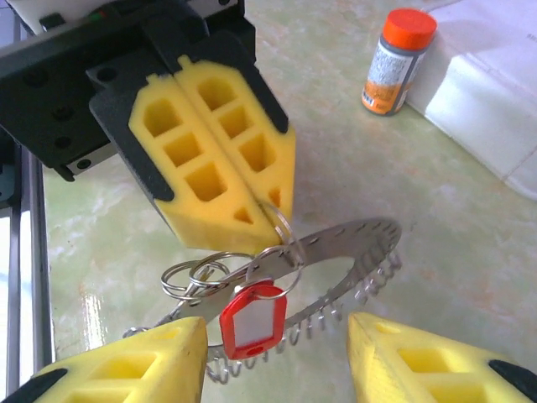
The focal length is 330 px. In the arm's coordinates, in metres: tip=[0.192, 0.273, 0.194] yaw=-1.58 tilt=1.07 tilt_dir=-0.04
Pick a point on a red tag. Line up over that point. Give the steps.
Red tag: at (252, 320)
Where the gripper would land: (273, 350)
Offset right in the image ≈ -0.008 m
Offset up in the image ≈ 0.007 m
Image right, in the arm's axes = (cos(yaw), sin(yaw)) = (cos(-1.58), sin(-1.58)) = (-0.009, -1.000)
Image up, in the arm's axes = (-sin(yaw), cos(yaw)) = (1.000, -0.009)
Move = offset right × image right + offset up × image up = -0.008 × (-0.009, -1.000) + 0.007 × (1.000, -0.009) = (0.007, 0.008) m
Goal = tip + move = (0.192, 0.273) + (0.007, 0.008) = (0.199, 0.281) m
Length of the move = √(0.007² + 0.008²) = 0.011 m
Lined up to begin with (within 0.02 m)? 0.011 < 0.02, so yes
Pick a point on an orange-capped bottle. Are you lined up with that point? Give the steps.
Orange-capped bottle: at (398, 62)
Where the gripper would land: (273, 350)
Offset right in the image ≈ 0.141 m
Offset up in the image ≈ 0.301 m
Image right, in the arm's axes = (cos(yaw), sin(yaw)) = (cos(-1.58), sin(-1.58)) = (-0.009, -1.000)
Image up, in the arm's axes = (-sin(yaw), cos(yaw)) = (1.000, -0.009)
Move = offset right × image right + offset up × image up = 0.141 × (-0.009, -1.000) + 0.301 × (1.000, -0.009) = (0.300, -0.144) m
Goal = tip + move = (0.192, 0.273) + (0.300, -0.144) = (0.492, 0.129) m
Length of the move = √(0.300² + (-0.144)²) = 0.333 m
Lined up (within 0.02 m)? 0.333 ≥ 0.02, so no
